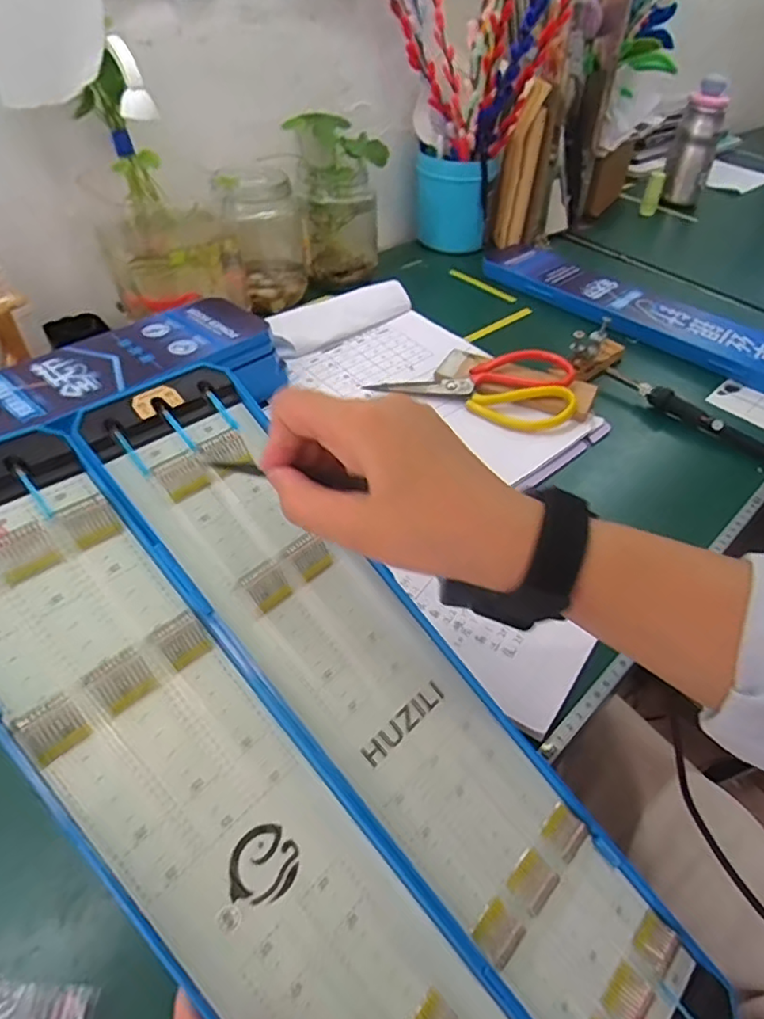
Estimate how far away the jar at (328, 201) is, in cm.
73.3
